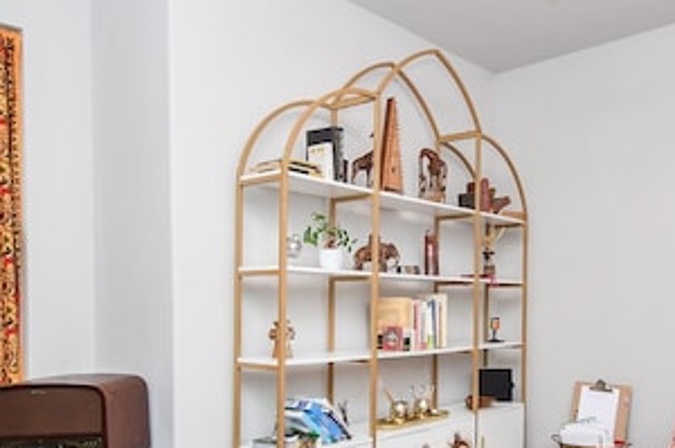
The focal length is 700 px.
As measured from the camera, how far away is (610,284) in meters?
3.77

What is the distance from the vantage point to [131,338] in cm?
291

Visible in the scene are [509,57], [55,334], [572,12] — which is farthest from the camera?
[509,57]

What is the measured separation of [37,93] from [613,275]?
2.93 m

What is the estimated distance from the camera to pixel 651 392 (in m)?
3.51

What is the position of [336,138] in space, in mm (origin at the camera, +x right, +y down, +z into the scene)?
(9, -344, 3010)

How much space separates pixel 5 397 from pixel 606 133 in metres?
3.19

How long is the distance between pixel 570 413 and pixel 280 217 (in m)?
2.14

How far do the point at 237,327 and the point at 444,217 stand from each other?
4.96 ft

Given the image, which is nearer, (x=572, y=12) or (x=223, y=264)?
(x=223, y=264)

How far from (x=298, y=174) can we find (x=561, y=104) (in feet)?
6.74

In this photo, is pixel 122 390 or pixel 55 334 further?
pixel 55 334

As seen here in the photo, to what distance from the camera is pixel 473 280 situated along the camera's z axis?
3.58 meters

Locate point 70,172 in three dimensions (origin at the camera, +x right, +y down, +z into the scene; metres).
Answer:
(-1.09, -0.20, 3.15)

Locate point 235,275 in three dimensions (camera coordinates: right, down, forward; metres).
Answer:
(-0.40, 0.22, 2.91)

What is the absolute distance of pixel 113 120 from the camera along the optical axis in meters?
3.10

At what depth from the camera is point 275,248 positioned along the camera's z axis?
310cm

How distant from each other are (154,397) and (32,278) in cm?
70

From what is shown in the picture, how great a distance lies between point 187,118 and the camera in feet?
9.36

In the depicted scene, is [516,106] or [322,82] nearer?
[322,82]

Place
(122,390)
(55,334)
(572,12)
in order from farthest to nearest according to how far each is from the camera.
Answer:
(572,12)
(55,334)
(122,390)

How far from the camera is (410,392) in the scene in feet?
11.8

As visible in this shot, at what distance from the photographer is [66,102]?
125 inches
